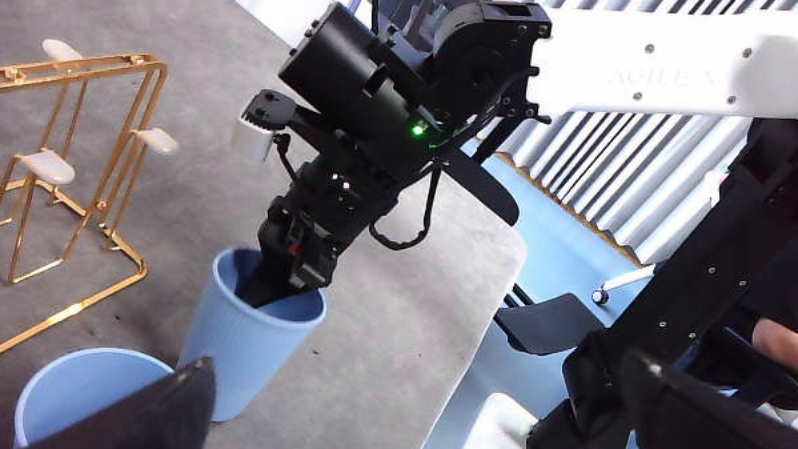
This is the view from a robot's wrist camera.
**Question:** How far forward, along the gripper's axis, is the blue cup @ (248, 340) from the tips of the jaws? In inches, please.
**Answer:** about 8.9 in

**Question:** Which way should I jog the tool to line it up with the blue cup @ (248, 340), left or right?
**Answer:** left

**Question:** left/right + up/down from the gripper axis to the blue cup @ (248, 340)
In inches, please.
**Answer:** left by 4.3 in, then down by 4.6 in

